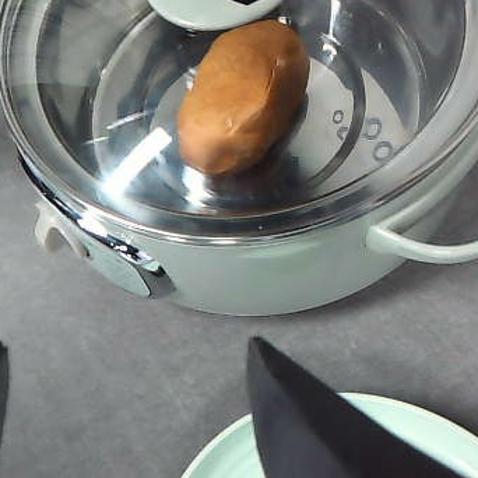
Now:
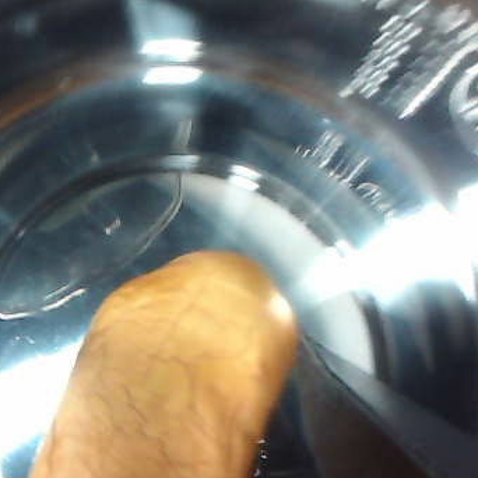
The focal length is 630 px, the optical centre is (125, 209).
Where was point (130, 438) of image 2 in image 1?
[228, 70]
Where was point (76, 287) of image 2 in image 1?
hidden
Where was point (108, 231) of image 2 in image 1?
hidden
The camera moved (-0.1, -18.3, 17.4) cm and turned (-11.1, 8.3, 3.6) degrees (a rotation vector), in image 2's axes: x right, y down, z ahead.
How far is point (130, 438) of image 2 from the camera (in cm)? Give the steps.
Same point in image 1: (228, 70)
Lens distortion: small
With the camera's turn undone = (228, 70) rotated by (11.1, -8.3, -3.6) degrees = (126, -67)
Disparity in y = -67 - 438 = -505 px
Pixels from centre = -67 - 209 = -276 px
Depth = (focal length × move down - pixels from centre × move ahead) / disparity = (630 × (-18.3) - (-276) × 17.4) / (-505) = (-11529 - (-4802.4)) / (-505) = -6726.6 / (-505) = 13.3 cm
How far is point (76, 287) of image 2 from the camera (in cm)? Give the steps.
Same point in image 1: hidden, so can't triangulate
Depth ≈ 21.6 cm
